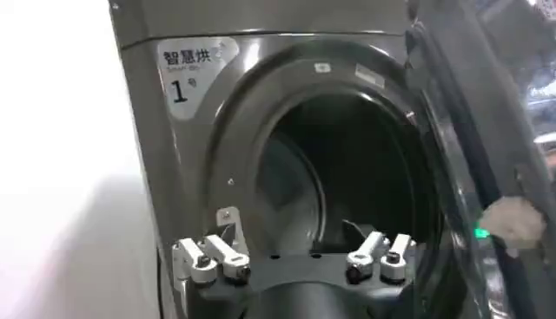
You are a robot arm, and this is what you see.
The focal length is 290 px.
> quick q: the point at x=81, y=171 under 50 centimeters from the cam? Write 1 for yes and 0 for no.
0
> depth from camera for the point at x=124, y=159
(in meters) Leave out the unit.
1.083
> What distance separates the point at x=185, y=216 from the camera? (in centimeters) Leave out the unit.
39.0
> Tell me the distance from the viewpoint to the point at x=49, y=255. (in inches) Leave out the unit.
36.6
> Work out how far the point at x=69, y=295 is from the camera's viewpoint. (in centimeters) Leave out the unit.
93.1
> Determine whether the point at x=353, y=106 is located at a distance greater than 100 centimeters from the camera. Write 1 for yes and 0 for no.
0
